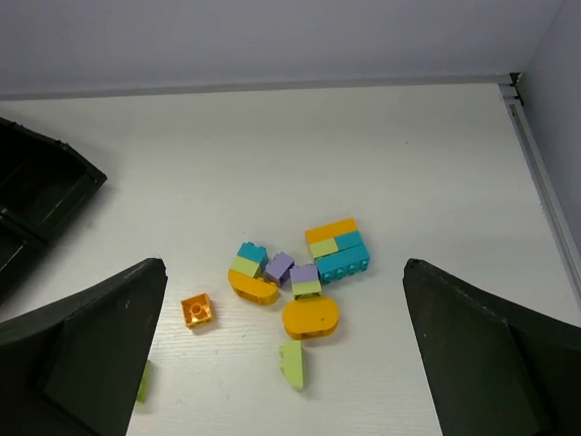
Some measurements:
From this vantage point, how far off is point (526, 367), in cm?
7.4 centimeters
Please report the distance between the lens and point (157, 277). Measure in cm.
14.2 centimeters
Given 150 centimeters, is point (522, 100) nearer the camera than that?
yep
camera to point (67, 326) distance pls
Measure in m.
0.084 meters
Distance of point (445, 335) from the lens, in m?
0.111 meters
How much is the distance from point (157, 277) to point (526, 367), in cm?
11.4 centimeters
